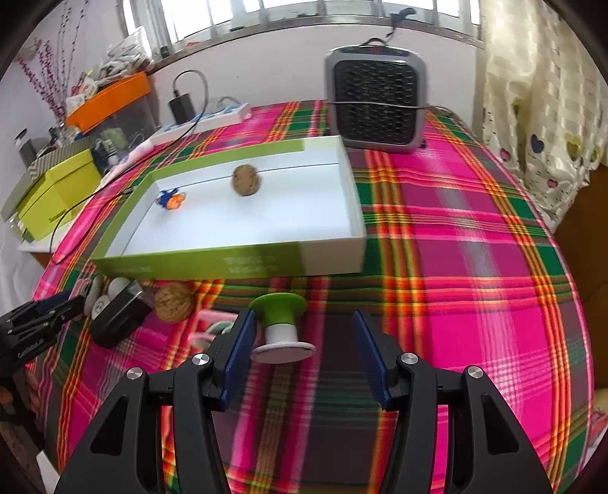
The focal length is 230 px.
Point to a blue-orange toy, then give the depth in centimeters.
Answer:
(170, 200), 22.6 centimeters

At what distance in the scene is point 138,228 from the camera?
224 millimetres

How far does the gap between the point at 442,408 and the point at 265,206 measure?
0.210 metres

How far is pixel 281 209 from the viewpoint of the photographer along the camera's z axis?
0.206 m

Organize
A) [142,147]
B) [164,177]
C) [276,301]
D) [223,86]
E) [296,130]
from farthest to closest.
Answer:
[223,86], [142,147], [296,130], [164,177], [276,301]

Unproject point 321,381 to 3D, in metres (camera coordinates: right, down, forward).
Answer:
(0.011, 0.070, 0.116)

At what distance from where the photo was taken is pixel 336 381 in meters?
0.115

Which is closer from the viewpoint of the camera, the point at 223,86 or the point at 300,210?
the point at 300,210

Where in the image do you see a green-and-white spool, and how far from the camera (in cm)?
[281,323], 11.2 cm

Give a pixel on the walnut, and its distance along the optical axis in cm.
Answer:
(174, 302), 13.7 cm

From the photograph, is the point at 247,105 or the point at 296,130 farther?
the point at 247,105

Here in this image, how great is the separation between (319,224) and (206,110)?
594 millimetres

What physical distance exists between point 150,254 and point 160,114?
2.216 feet

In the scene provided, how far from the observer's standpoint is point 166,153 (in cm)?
37.7

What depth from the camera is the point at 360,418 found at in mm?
100

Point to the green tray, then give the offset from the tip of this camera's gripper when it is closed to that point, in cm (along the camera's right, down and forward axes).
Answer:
(236, 262), offset (-4.4, -3.2, 1.7)

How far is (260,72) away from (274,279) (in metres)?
0.561

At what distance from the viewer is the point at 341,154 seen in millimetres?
208

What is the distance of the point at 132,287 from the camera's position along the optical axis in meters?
0.141

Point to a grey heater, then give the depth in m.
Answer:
(376,103), 0.202 m

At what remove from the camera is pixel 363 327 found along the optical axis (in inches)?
3.91

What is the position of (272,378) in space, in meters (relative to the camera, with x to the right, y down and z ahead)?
(-0.017, 0.071, 0.120)
